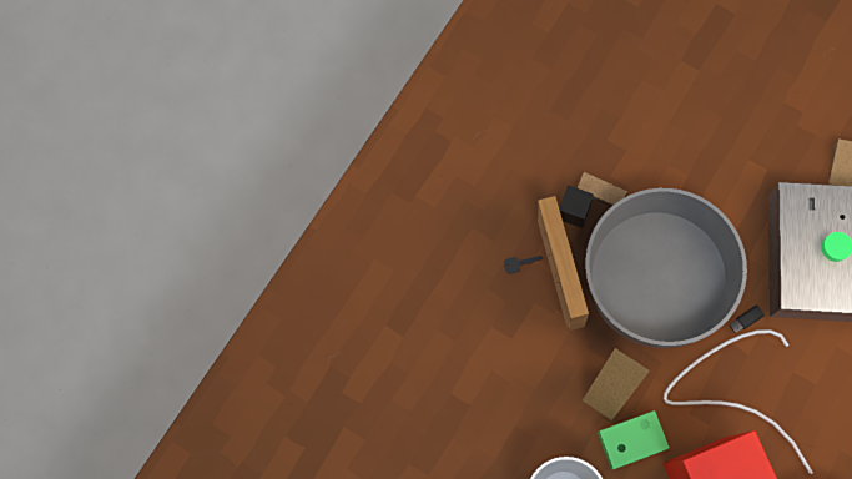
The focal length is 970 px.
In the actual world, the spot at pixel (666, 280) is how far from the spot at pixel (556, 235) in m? 0.167m
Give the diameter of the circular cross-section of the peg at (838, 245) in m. 0.033m
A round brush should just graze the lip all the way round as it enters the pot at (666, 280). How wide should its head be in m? 0.177m
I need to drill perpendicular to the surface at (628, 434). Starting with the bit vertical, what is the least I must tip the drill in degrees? 0 degrees
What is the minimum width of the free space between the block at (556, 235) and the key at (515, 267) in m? 0.006m
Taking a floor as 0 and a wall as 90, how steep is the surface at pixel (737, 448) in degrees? 0 degrees
